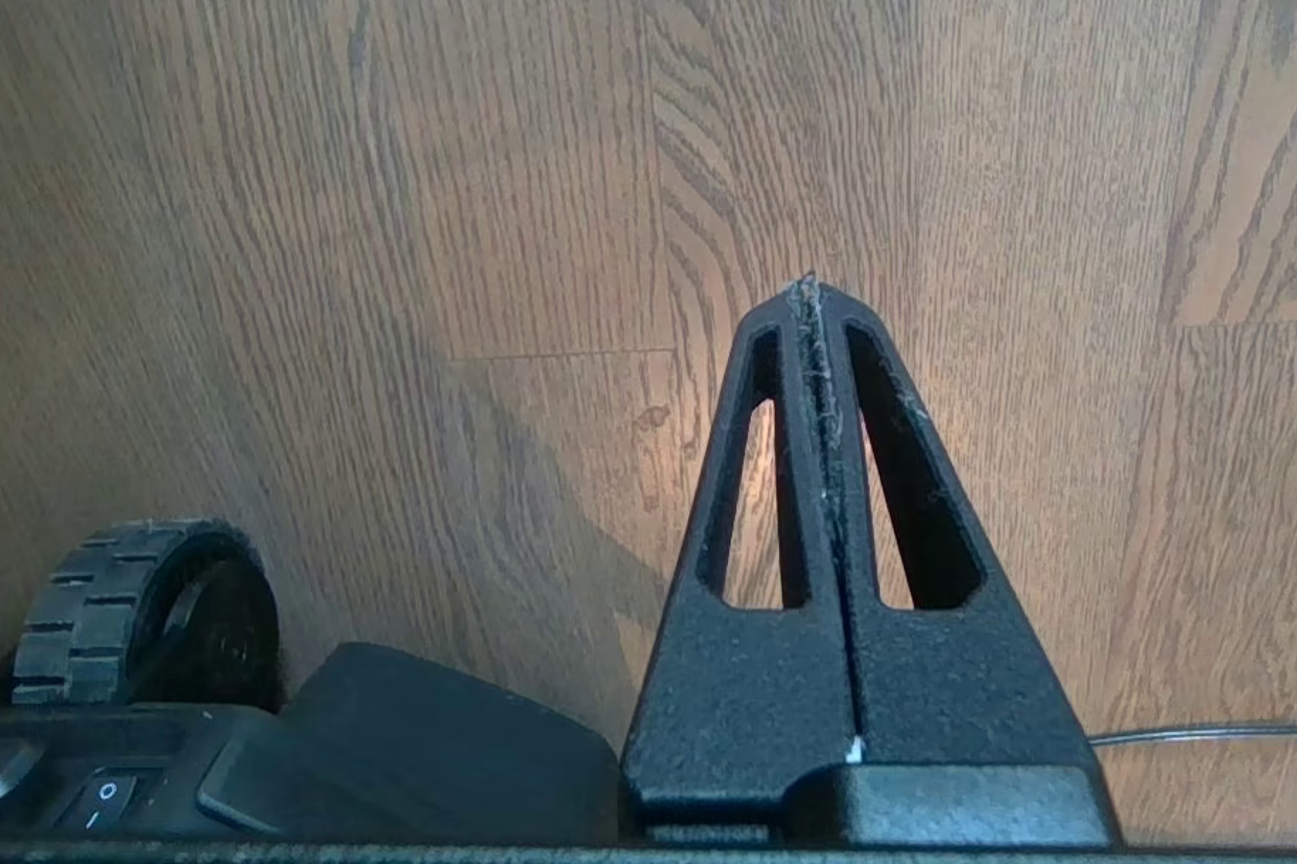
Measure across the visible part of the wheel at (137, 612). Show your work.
Physical span ≈ 12.1 cm
Opposite edges: (31, 611), (276, 614)
Span in pixels = sqrt((276 - 31)^2 + (614 - 611)^2) = 245 px
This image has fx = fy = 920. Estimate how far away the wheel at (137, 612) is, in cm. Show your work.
Depth = focal length * physical span / span in pixels = 920 * 12.1 / 245 = 45.4 cm
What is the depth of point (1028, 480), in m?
0.497
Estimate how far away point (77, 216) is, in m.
0.459
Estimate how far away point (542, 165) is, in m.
0.441
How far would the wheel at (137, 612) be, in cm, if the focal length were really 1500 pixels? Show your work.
Depth = focal length * physical span / span in pixels = 1500 * 12.1 / 245 = 74.1 cm
